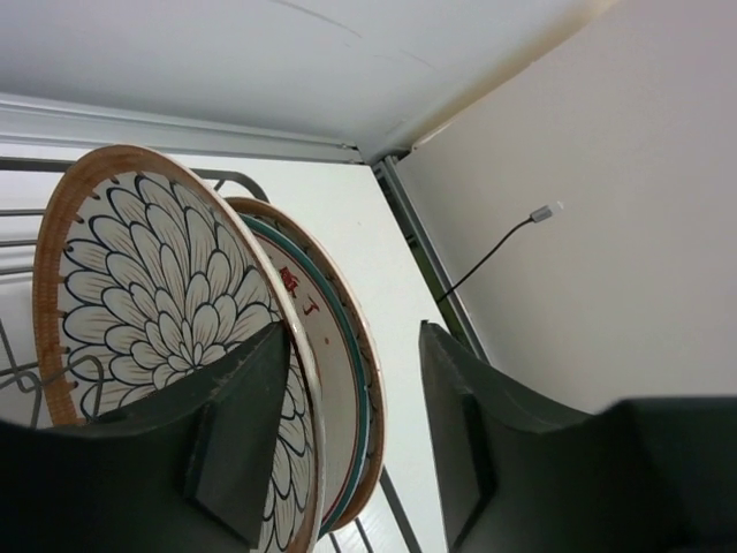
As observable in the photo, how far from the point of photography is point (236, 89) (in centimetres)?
52.3

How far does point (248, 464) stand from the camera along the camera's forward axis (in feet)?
0.319

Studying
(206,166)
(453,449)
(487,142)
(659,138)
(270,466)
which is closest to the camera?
(453,449)

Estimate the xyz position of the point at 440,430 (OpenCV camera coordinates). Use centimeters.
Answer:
(1.6, 3.6, 10.6)

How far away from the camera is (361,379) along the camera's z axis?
21.6cm

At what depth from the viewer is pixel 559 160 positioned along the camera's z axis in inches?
30.91

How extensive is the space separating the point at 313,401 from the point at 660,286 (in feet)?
2.494

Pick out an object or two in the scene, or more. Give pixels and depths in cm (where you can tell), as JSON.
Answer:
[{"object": "thin cable", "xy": [496, 248]}, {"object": "petal-patterned plate", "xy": [149, 304], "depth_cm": 21.3}, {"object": "teal ring", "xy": [335, 346]}]

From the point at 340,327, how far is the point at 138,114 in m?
0.375

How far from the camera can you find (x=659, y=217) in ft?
2.331

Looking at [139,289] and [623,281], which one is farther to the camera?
[623,281]

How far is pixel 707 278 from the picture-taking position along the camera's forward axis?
68.6 centimetres

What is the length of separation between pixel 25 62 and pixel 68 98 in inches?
2.07

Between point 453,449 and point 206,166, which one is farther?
point 206,166

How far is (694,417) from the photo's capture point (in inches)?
1.30

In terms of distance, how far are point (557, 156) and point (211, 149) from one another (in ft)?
1.908

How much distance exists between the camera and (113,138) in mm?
413

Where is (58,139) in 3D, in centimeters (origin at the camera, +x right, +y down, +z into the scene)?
(-25.9, -11.3, 36.8)
